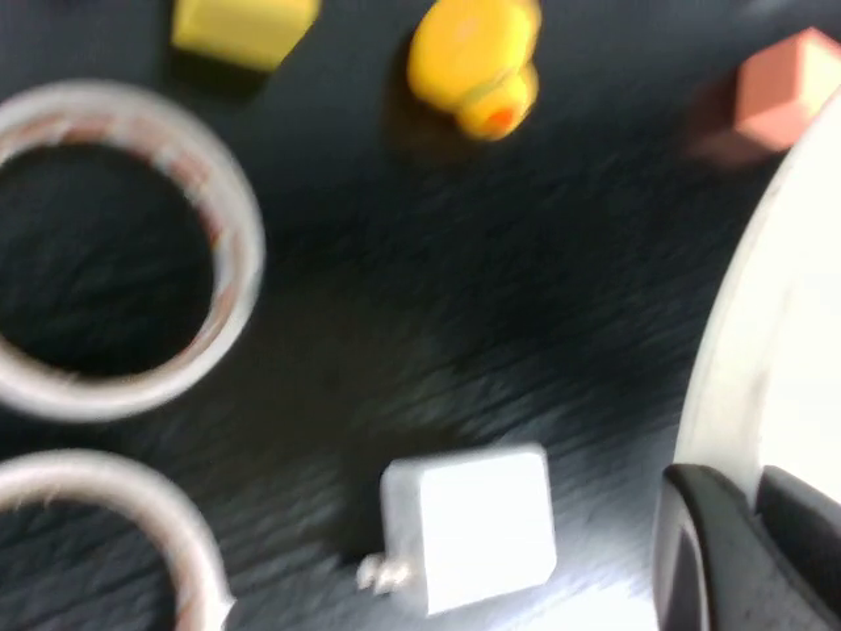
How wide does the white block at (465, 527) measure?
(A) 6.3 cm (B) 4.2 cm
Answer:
(A)
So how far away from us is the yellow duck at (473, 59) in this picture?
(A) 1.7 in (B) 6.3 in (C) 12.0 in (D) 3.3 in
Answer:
(C)
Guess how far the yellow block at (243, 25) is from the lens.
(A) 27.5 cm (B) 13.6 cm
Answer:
(A)
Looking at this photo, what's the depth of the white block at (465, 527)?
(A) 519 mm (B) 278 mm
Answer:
(B)
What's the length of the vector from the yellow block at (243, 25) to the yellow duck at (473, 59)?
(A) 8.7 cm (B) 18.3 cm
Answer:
(A)
